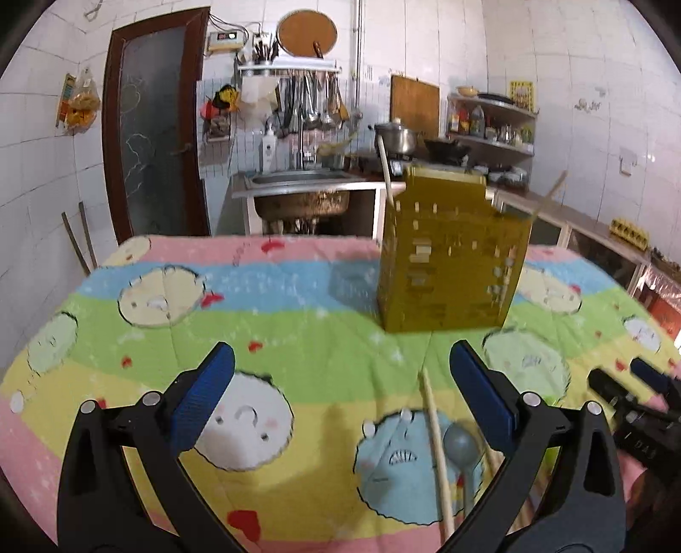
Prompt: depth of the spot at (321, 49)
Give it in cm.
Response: 114.3 cm

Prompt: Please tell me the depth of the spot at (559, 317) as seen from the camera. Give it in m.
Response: 0.269 m

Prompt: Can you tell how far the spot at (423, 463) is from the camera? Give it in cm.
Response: 14.0 cm

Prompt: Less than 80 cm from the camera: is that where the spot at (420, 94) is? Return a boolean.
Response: False

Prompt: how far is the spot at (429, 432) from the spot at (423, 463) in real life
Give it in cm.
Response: 2.8 cm

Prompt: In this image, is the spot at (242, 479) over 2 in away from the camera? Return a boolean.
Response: True

